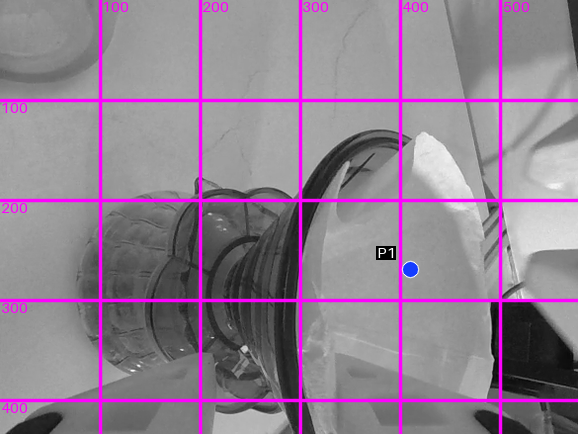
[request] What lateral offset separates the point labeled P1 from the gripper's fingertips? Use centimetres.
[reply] The off-center distance of the point labeled P1 from the gripper centerline is 5.3 cm to the right.
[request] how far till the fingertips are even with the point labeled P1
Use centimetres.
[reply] The point labeled P1 lies ahead of the gripper tips, along the gripper axis, by 5.4 cm.
